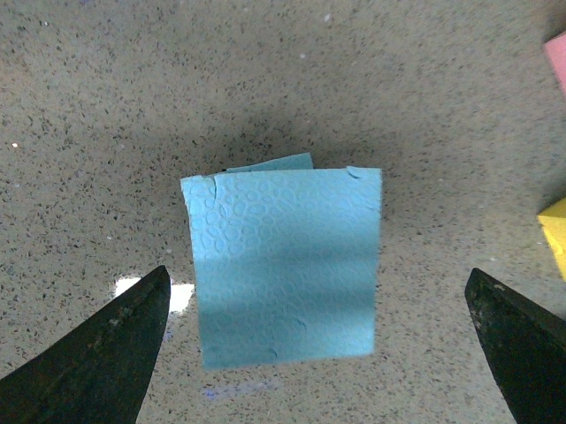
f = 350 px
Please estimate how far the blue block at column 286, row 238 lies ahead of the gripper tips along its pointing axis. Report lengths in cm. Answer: 1.0cm
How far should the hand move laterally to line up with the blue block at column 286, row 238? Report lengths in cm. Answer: 0.8cm left
